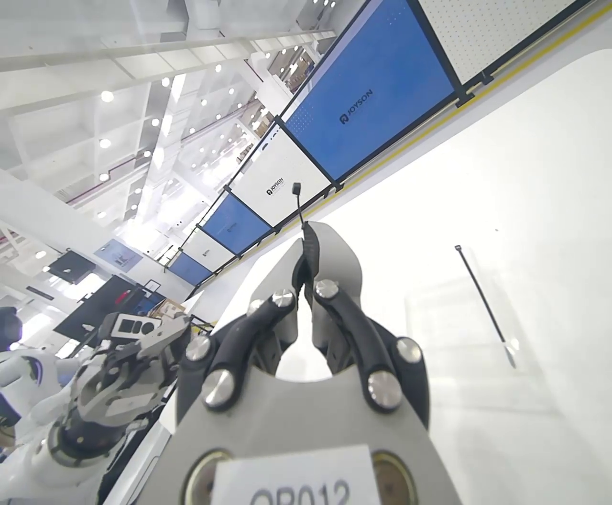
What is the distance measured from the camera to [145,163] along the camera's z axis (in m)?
6.80

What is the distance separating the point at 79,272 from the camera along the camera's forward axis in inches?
172.65

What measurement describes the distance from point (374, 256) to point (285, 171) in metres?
2.70

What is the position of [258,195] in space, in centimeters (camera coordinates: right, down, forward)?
(-75.9, -70.6, 324.9)

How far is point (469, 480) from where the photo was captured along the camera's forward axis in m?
0.14

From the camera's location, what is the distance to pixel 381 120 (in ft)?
7.15

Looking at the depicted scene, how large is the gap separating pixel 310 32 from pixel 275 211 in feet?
24.19

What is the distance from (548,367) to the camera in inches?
5.75

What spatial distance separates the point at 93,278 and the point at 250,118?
6.69 metres

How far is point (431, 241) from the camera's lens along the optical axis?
0.30 meters

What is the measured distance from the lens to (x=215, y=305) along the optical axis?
3.34 metres

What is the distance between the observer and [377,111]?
2.13m

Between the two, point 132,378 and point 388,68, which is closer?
point 132,378

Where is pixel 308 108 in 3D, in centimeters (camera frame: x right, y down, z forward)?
(-1.5, -139.9, 225.5)

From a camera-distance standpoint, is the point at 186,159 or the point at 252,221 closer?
the point at 252,221

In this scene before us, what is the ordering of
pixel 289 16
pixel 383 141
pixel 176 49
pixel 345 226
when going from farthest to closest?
pixel 289 16 → pixel 176 49 → pixel 383 141 → pixel 345 226

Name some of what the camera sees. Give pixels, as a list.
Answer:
- black zip tie (299,203)

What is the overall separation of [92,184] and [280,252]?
8.21 metres
